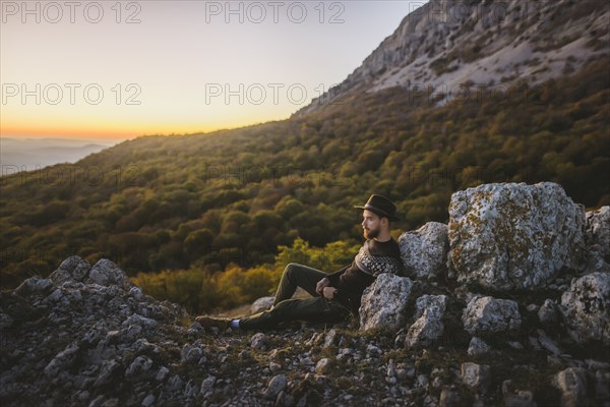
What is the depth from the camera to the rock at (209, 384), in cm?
314.6
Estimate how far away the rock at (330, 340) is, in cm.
380.3
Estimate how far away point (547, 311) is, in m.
3.336
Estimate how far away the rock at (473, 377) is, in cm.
279.5
